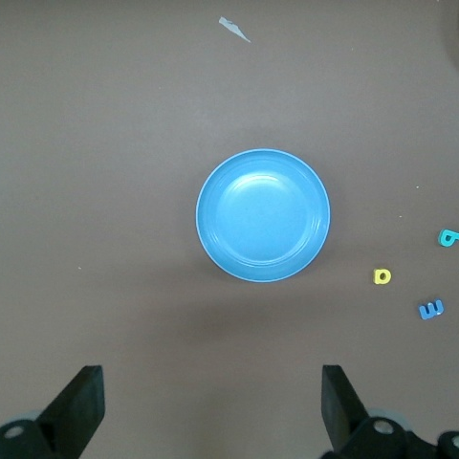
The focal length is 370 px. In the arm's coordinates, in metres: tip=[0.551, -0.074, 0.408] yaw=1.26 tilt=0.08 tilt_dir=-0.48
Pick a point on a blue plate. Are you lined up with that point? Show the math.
Blue plate: pixel (263, 207)
Going straight down, the gripper lands at: (234, 229)
Offset right in the image: about 0.045 m
Offset up in the image: about 0.031 m
Image right, in the arm's axes = (cos(yaw), sin(yaw)) = (cos(1.26), sin(1.26)) = (0.306, 0.952)
Image up, in the arm's axes = (-sin(yaw), cos(yaw)) = (-0.952, 0.306)
Move = offset right * image right + offset up * image up = 0.045 * (0.306, 0.952) + 0.031 * (-0.952, 0.306) = (-0.016, 0.052) m
Goal = tip + move = (0.551, -0.074) + (-0.016, 0.052) = (0.535, -0.022) m
Distance to move = sqrt((-0.016)^2 + 0.052^2) = 0.054 m
Lined up (within 0.02 m)? 0.054 >= 0.02, so no
